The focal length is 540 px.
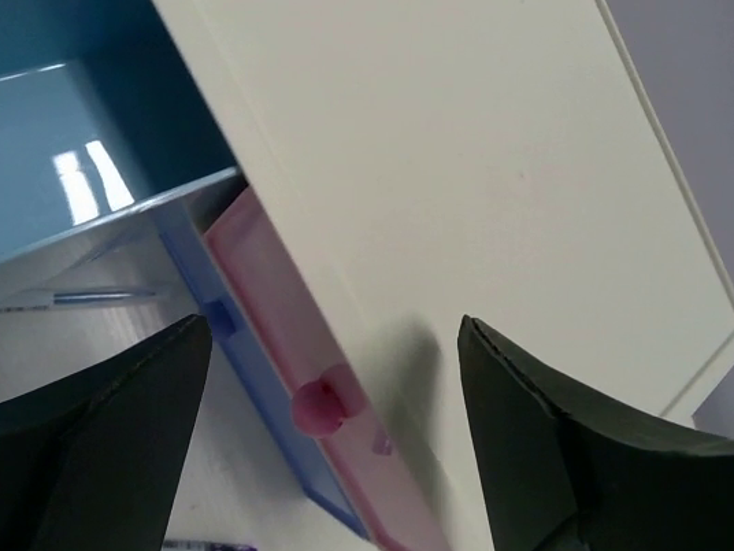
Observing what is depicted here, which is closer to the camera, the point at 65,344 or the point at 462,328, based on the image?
the point at 462,328

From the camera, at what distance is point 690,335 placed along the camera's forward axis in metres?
0.22

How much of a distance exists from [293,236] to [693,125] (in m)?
0.37

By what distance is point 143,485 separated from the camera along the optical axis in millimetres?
105

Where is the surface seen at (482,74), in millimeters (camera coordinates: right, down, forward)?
(39, -68, 180)

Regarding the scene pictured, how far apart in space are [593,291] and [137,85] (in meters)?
0.24

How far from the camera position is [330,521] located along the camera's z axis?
302 mm

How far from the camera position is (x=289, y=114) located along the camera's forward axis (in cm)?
14.6

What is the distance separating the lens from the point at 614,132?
0.21 metres

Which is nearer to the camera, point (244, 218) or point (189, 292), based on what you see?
point (244, 218)

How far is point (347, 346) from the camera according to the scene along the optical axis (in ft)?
0.47

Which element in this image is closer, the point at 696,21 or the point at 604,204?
the point at 604,204

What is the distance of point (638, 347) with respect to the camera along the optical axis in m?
0.20

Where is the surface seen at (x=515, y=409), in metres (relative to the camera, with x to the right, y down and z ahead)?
(0.028, 0.025, 0.101)

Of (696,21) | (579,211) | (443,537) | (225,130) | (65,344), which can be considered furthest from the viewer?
(696,21)

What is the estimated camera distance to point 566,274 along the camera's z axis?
0.19 meters

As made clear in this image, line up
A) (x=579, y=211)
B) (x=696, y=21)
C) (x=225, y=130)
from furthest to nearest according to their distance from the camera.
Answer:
(x=696, y=21)
(x=579, y=211)
(x=225, y=130)

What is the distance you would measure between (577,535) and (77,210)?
0.25m

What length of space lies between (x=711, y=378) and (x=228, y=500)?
23.3 centimetres

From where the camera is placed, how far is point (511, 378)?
0.10 metres

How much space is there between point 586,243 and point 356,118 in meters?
0.10

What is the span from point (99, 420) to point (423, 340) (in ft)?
0.31

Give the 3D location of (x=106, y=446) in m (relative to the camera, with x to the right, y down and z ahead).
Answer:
(-0.044, 0.029, 0.089)
